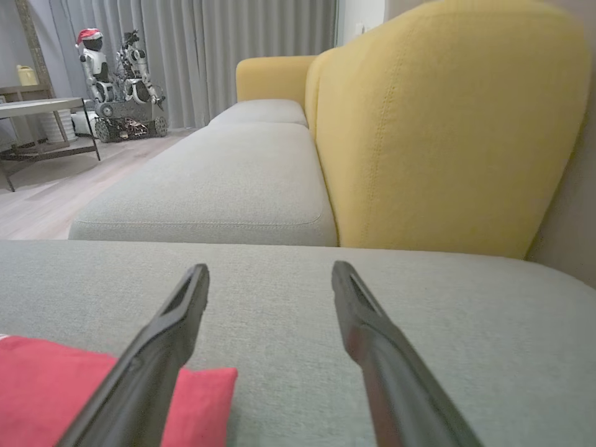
the surface at column 465, row 180 camera distance - 47.7 cm
the surface at column 414, row 321 depth from viewpoint - 28.8 cm
the surface at column 205, row 419 or the surface at column 488, row 352 in front - The surface at column 205, row 419
farther one between the surface at column 523, row 155 and the surface at column 473, row 383 - The surface at column 523, row 155
